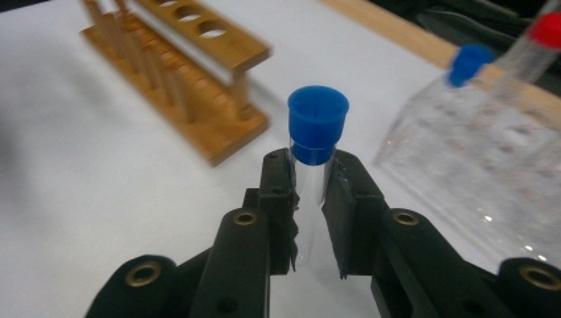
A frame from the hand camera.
1. Tell me if the blue cap is wider than 2.9cm.
No.
2. Give an estimate of the overall length of the blue cap.
2cm.
3. Where along the depth axis is the blue cap, counting from the camera?
7cm.
